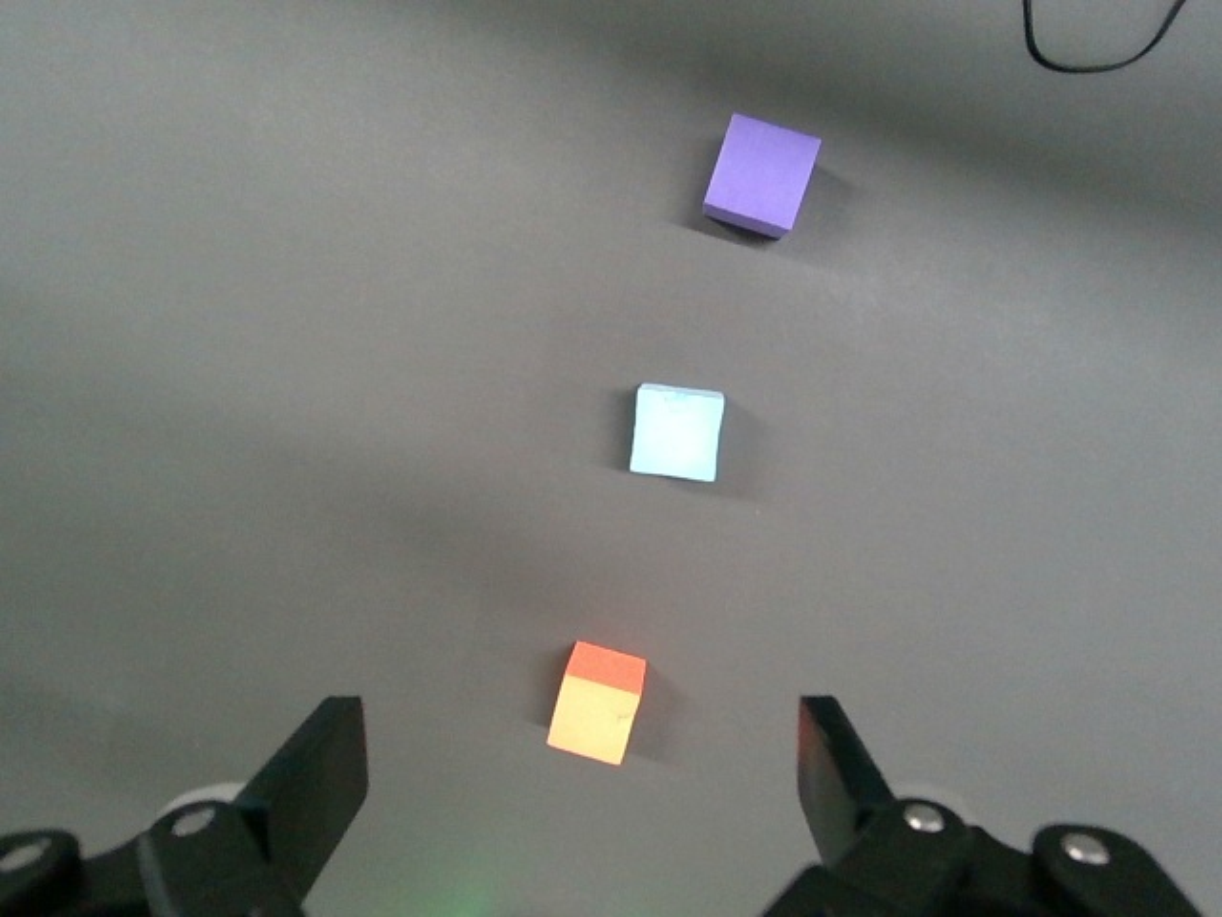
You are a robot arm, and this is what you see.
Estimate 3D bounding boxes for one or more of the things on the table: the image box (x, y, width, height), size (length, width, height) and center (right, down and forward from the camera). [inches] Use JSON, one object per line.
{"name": "orange cube", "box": [548, 642, 99, 122], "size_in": [2.8, 2.4, 2.3], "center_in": [-0.4, 7.5, 23.3]}

